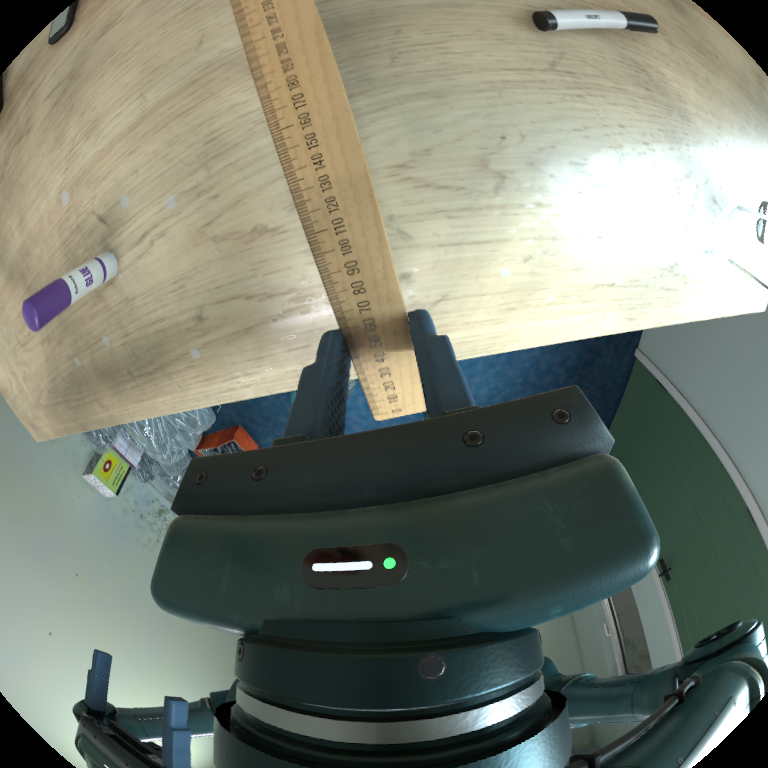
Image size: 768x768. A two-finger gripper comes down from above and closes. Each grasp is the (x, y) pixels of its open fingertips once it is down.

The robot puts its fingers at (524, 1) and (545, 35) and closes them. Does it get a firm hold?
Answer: No

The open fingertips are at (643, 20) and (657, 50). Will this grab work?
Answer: No

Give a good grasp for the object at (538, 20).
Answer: [[587, 2], [611, 41]]

